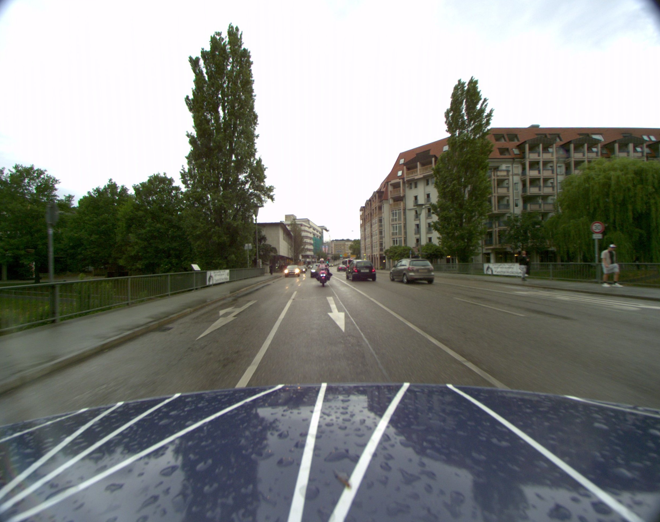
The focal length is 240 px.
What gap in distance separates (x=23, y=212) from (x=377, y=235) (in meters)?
54.7

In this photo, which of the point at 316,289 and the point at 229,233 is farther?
the point at 229,233

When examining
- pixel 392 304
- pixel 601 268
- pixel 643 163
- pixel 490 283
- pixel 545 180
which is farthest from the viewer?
pixel 545 180

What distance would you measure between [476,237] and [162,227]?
36.7 metres

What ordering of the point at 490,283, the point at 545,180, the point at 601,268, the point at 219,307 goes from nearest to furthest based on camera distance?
the point at 219,307
the point at 601,268
the point at 490,283
the point at 545,180

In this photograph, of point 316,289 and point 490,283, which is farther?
point 490,283

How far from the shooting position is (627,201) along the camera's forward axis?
28.0 metres

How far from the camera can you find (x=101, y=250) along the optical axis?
90.7 feet

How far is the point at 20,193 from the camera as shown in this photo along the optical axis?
2845 centimetres

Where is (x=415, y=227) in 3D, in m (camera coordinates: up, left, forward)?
(6.50, -16.59, 47.97)

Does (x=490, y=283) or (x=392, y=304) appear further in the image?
(x=490, y=283)

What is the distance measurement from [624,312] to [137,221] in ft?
120

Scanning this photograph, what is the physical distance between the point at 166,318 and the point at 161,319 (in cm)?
13

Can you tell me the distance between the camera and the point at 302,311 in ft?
25.8

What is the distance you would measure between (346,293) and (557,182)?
50019 mm

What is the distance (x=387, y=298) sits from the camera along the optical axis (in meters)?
9.66

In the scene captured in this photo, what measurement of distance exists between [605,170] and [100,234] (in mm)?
60863

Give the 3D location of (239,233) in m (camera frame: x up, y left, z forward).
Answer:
(3.55, 11.73, 31.13)

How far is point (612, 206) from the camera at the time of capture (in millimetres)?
28416

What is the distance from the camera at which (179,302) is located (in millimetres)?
9725

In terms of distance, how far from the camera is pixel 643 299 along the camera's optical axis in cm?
858

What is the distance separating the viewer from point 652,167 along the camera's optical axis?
27.0 m

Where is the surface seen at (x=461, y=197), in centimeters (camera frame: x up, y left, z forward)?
(787, -1634, 3071)
